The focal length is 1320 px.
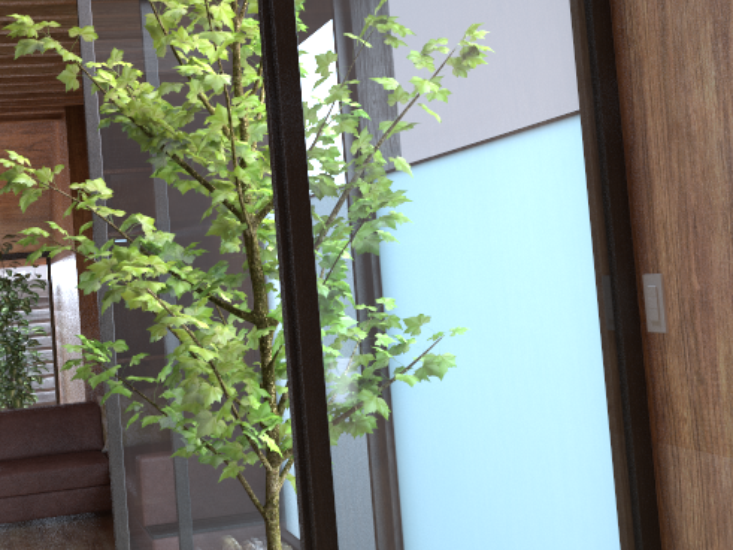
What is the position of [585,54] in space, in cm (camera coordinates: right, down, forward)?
(49, -49, 292)

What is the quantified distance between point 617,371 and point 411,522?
57 centimetres

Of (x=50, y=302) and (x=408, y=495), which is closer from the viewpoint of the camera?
(x=408, y=495)

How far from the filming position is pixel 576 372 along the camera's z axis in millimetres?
2901

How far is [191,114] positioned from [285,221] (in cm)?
106

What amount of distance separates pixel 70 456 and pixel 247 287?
286cm

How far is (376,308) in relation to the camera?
2778mm

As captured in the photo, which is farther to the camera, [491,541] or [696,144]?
[491,541]

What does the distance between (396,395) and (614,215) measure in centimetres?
63

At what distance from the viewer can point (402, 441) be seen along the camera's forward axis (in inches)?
110

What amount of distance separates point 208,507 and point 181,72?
1.79 metres

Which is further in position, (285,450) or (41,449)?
(41,449)

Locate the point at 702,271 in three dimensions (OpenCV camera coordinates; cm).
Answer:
(67, -1, 265)

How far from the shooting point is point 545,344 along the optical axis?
2882 mm

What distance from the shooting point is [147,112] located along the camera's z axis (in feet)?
12.3

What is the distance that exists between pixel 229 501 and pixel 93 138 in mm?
1376

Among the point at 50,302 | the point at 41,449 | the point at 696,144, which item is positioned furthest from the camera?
the point at 50,302

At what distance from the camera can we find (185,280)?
3.89m

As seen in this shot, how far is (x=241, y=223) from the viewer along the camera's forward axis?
3.80 m

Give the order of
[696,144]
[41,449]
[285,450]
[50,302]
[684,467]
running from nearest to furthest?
[696,144] < [684,467] < [285,450] < [41,449] < [50,302]

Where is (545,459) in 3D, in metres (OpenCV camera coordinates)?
(0.39, 0.39, 2.88)

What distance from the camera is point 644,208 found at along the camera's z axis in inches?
113

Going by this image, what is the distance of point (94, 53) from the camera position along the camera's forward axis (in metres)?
4.67
